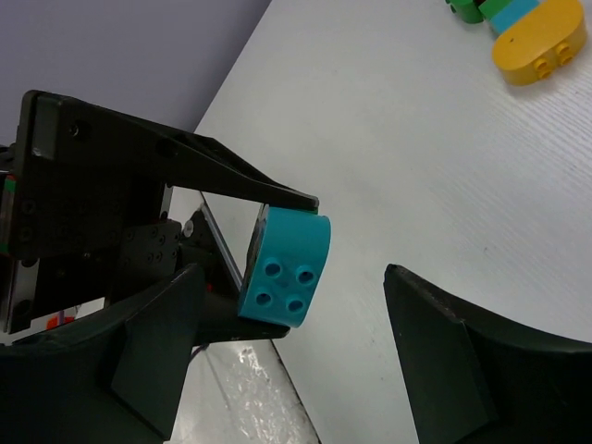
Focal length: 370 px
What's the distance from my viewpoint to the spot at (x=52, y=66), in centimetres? 54.8 centimetres
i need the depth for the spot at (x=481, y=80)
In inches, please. 13.0 inches
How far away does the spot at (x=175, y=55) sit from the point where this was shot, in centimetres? 61.8 centimetres
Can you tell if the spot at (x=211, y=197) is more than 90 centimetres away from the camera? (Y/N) N
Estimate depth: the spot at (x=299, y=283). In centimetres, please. 17.0 centimetres
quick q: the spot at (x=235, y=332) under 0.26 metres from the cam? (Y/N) Y
